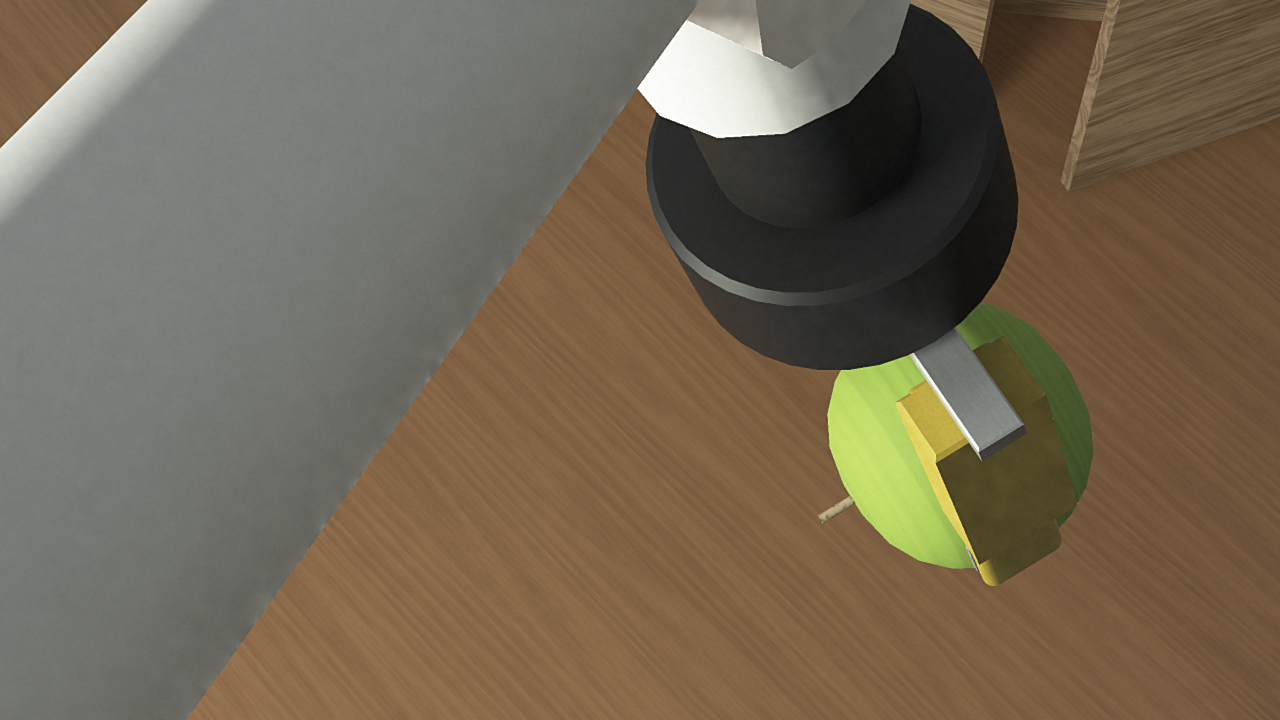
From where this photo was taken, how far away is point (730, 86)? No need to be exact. 358 mm.
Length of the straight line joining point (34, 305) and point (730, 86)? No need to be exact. 174 mm.
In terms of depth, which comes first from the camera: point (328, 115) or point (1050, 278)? Point (328, 115).
